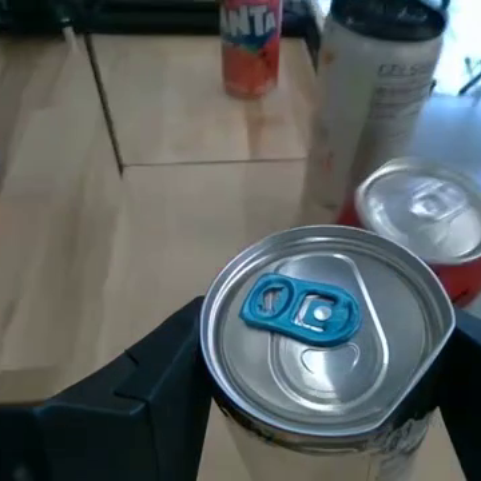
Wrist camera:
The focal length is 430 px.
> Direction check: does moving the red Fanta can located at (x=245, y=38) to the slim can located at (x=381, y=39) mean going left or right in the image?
right
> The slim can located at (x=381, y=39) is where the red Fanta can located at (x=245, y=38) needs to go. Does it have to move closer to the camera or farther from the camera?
closer
